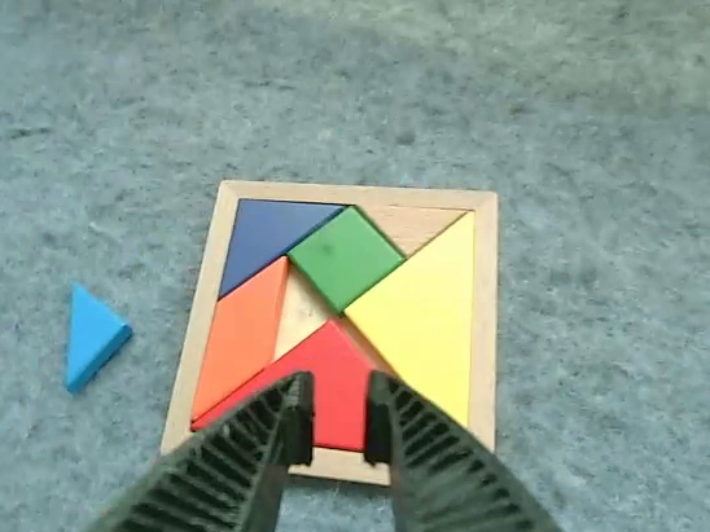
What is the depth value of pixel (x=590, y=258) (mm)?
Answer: 234 mm
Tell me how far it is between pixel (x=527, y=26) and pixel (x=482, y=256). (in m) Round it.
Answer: 0.13 m
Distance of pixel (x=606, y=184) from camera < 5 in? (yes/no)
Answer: no
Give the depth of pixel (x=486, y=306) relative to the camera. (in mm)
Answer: 222 mm
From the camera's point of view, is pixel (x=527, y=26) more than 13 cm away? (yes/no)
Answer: yes
